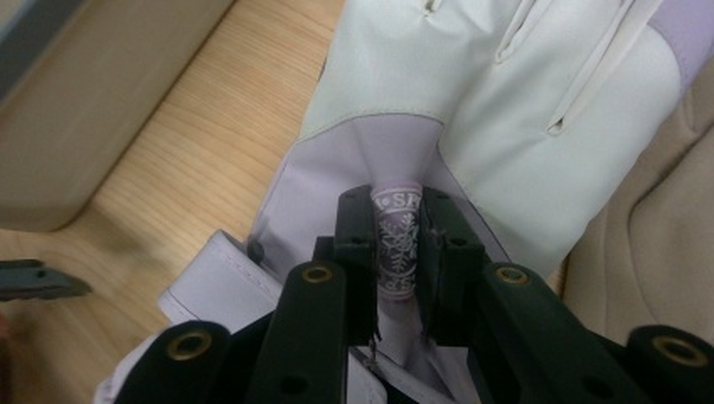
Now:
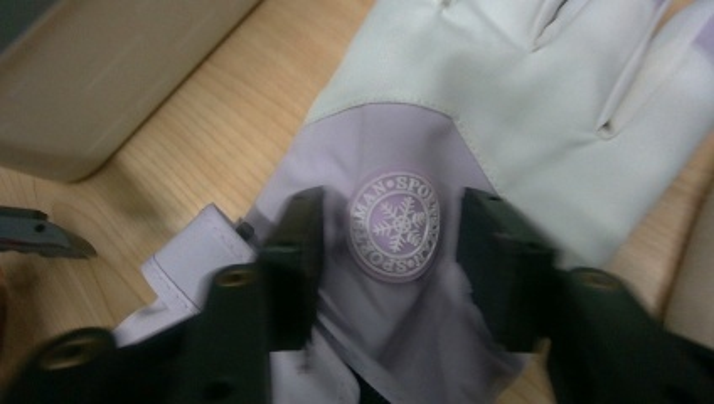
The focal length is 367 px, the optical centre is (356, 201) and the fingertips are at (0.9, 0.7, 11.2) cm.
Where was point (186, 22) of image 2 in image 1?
[140, 71]
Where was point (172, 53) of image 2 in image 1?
[131, 99]
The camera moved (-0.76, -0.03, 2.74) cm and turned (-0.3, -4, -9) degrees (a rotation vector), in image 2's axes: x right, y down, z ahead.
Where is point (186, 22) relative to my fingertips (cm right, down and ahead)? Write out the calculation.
Match in image 1: (140, 71)
Lens distortion: small
Corrected for the turn = (140, 71) rotated by (0.3, 4, 9) degrees = (195, 44)
Parallax in y = 44 - 22 = 22 px
Pixels from centre = 44 - 201 = -157 px
Depth = (focal length × move down - pixels from centre × move ahead) / parallax = (367 × (-0.03) - (-157) × 2.74) / 22 = (-11.01 - (-430.18)) / 22 = 419.17 / 22 = 19.1 cm
Right of the camera ≈ -8.9 cm
Down from the camera ≈ -9.4 cm
From the fingertips = (right, down, depth) - fingertips = (-8.9, -9.4, 19.1) - (0.9, 0.7, 11.2) = (-9.8, -10.1, 7.9) cm
Between the fingers? no
